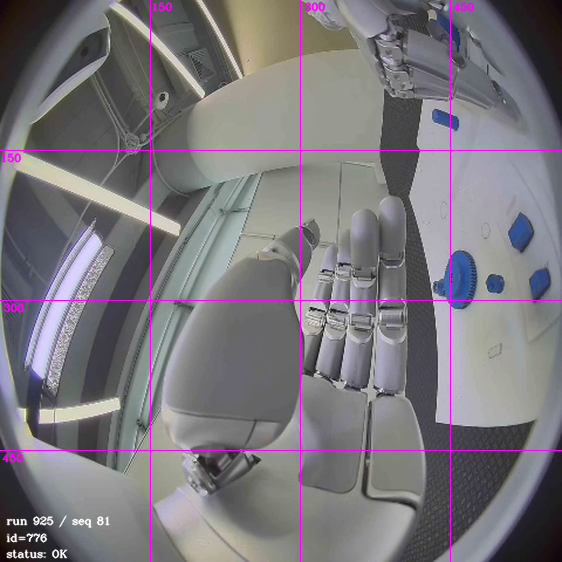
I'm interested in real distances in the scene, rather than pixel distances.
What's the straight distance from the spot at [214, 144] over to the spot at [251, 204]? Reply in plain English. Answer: It's about 0.67 meters.
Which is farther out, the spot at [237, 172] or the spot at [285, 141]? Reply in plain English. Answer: The spot at [237, 172] is more distant.
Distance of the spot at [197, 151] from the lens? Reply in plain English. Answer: That's 1.21 meters.
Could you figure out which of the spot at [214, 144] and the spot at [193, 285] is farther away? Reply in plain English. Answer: The more distant is the spot at [193, 285].
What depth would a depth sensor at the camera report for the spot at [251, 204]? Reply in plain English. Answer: 1.70 meters, roughly.
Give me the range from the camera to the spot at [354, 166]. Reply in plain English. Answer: The camera is 1.55 meters from the spot at [354, 166].
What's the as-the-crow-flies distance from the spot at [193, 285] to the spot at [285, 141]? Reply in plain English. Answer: It comes to 1.42 meters.
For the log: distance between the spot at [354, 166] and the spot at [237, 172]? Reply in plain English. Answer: About 1.29 meters.
